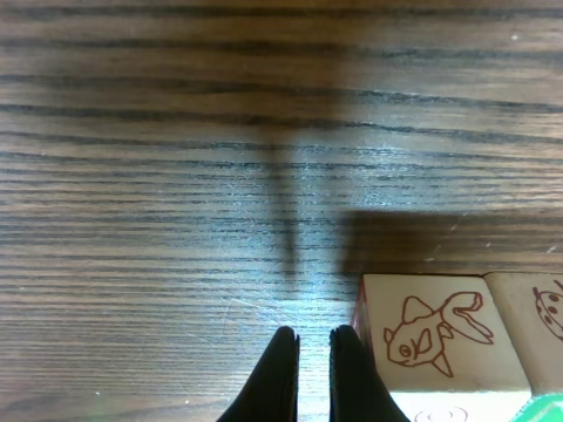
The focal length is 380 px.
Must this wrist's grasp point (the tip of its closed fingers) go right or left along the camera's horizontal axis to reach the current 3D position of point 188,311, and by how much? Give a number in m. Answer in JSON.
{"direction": "left", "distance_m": 0.032}

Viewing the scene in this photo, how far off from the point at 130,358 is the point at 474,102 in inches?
4.89

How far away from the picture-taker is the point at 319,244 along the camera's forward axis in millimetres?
88

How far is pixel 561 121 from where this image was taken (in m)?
0.064

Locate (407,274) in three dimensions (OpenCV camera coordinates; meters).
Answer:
(0.031, 0.016, 0.092)

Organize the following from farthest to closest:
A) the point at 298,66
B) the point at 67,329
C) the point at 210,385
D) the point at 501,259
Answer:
1. the point at 210,385
2. the point at 67,329
3. the point at 501,259
4. the point at 298,66

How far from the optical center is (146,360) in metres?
0.128

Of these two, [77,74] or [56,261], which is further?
[56,261]

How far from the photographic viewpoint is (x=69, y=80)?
6.6 centimetres

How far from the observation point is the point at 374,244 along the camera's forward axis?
87 millimetres

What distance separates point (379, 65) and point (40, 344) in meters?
0.129

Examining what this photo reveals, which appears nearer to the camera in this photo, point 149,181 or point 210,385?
point 149,181

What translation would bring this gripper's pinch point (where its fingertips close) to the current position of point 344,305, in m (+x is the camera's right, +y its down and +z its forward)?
(0.011, -0.008, 0.008)

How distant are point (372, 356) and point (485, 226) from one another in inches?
1.48

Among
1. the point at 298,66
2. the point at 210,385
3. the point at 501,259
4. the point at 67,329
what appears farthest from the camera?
the point at 210,385

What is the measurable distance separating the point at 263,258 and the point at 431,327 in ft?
0.135

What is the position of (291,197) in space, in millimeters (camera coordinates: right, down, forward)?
(2, -3, 79)

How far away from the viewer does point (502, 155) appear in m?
0.069

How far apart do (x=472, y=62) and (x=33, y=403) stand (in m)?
0.188

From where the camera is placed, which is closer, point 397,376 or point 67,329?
point 397,376

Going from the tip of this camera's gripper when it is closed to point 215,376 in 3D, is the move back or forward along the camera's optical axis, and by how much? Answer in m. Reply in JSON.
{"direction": "forward", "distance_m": 0.039}

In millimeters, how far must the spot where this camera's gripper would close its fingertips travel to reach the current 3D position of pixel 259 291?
18

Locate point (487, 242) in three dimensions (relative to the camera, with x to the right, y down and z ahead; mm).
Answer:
(48, 7, 84)

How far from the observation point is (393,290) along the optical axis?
89mm

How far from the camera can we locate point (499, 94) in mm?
62

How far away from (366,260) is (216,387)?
0.084 metres

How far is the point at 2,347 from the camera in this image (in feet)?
0.414
